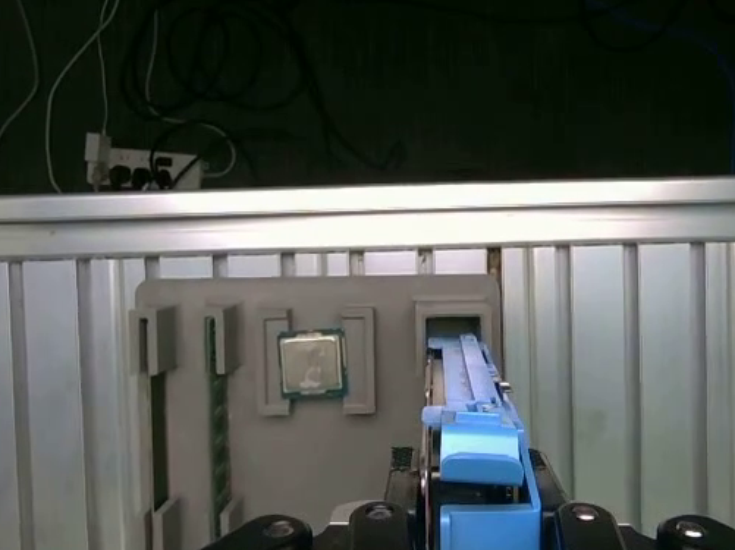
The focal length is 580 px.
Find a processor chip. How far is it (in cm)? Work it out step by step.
Location: (313, 365)
Edges: (310, 331), (314, 396)
Size in pixels = sqrt((314 - 310)^2 + (396 - 331)^2) = 65 px
Real size: about 3.6 cm
Depth = focal length * real size / size in pixels = 580 * 3.6 / 65 = 32.1 cm
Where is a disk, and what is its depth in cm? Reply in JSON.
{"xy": [471, 456], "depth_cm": 13.1}
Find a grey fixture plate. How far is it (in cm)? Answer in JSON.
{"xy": [390, 314], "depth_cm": 32.9}
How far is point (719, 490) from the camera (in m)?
0.343
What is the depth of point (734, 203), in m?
0.339
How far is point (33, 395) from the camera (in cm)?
33.7
